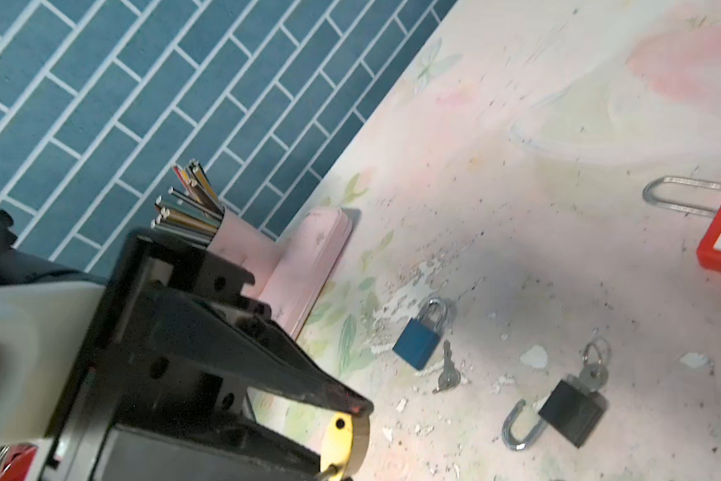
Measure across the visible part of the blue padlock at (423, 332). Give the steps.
Physical size ≈ 6.3 cm
Edges: (406, 361), (443, 300)
Size in the image = √((443 - 406)² + (361 - 300)²) = 71 px
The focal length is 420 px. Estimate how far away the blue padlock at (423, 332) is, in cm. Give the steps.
Depth = focal length × physical size / size in the image = 420 × 6.3 / 71 = 37.3 cm
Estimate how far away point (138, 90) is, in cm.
57.1
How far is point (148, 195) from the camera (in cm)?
62.2
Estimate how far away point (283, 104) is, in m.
0.677
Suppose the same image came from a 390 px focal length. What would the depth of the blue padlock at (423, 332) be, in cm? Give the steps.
Depth = focal length × physical size / size in the image = 390 × 6.3 / 71 = 34.6 cm
